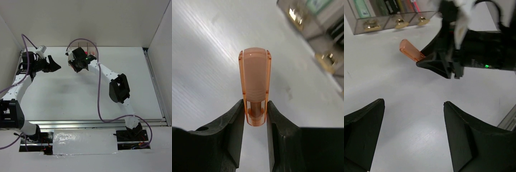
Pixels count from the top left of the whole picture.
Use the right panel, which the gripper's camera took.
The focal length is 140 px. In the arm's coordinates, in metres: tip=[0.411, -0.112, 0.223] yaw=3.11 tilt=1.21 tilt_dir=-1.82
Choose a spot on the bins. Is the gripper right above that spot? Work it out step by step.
Bins: pixel (385, 22)
Spot straight below the gripper: (370, 114)
Error right in the image ~ 0.003 m
Error up in the image ~ 0.221 m
Image right, in the arm's axes = (cos(yaw), sin(yaw)) = (cos(3.11), sin(3.11)) = (-1.000, 0.032)
Image up, in the arm's axes = (-sin(yaw), cos(yaw)) = (-0.032, -1.000)
Move = error right * image right + error up * image up = 0.003 * (-1.000, 0.032) + 0.221 * (-0.032, -1.000) = (-0.010, -0.221) m
New position = tip + move = (0.411, -0.112) + (-0.010, -0.221) = (0.401, -0.333) m
Distance to move = sqrt((-0.010)**2 + (-0.221)**2) = 0.221 m
Lined up (within 0.02 m)? 0.221 >= 0.02, so no
